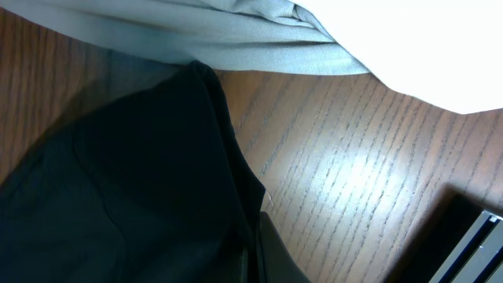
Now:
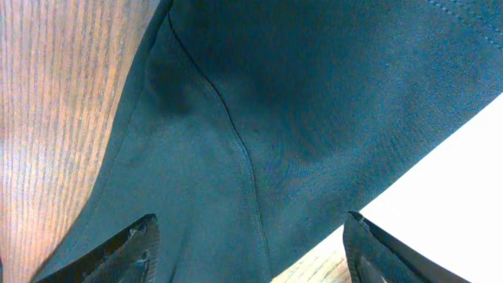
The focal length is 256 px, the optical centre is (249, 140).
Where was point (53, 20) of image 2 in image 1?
out of view
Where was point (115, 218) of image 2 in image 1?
out of view
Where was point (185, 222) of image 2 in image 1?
out of view
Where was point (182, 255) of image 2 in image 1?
out of view
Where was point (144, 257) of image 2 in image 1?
on the gripper
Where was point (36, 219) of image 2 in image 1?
out of view
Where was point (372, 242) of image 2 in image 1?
on the gripper
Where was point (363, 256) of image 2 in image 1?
on the gripper
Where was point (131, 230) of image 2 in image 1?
on the gripper
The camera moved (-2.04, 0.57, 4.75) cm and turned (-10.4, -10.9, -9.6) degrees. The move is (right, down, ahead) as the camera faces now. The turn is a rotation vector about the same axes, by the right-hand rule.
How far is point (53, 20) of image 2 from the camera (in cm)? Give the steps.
Same point in image 1: out of view, so can't triangulate
Estimated depth ~ 13.2 cm
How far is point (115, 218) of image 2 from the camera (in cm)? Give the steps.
Same point in image 1: out of view, so can't triangulate
Estimated depth ~ 18.6 cm
